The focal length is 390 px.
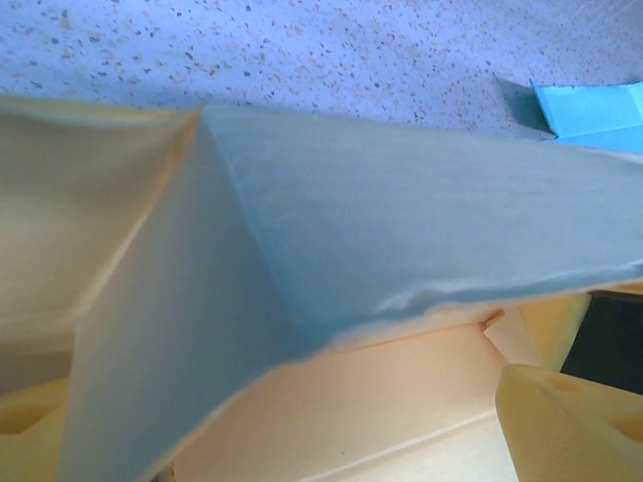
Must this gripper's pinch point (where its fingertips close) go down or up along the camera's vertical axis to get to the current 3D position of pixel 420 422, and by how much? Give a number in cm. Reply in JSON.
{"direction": "down", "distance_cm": 3.6}

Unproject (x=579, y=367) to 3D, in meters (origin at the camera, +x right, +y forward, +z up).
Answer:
(0.086, 0.129, -0.042)

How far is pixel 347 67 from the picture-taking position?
209 mm

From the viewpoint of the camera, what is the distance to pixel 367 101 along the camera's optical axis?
207 millimetres

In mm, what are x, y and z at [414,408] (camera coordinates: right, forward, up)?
(36, 152, -65)

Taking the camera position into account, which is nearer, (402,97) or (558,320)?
(558,320)

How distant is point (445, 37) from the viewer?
259mm

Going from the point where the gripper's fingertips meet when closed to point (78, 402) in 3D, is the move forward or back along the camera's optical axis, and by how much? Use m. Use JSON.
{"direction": "back", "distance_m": 0.023}

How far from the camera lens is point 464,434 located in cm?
15.8

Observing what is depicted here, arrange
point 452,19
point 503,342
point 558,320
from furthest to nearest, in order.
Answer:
point 452,19 → point 503,342 → point 558,320

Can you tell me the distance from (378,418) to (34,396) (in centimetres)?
11.0

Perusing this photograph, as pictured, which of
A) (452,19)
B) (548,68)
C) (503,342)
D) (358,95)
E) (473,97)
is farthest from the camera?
(548,68)

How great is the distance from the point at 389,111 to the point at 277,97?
2.52 inches

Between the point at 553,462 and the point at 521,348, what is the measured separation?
0.086 m

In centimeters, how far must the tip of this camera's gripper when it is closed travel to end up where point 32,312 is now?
9.0

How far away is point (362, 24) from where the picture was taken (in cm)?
22.6

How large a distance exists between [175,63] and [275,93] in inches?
1.76

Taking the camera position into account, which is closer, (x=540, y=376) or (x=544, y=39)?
(x=540, y=376)

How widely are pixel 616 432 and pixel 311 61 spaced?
191 millimetres

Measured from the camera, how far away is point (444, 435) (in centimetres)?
15.4

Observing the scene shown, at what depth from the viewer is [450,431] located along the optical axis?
156mm

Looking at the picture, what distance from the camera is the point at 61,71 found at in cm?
14.3

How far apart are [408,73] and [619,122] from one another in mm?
221

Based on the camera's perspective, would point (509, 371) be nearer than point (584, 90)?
Yes

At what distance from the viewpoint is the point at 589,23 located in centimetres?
37.3

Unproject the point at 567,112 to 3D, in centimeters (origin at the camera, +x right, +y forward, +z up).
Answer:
(18.5, 29.2, 9.6)

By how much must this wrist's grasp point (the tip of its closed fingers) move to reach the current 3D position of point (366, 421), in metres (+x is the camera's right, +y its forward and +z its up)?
(0.015, 0.049, -0.032)
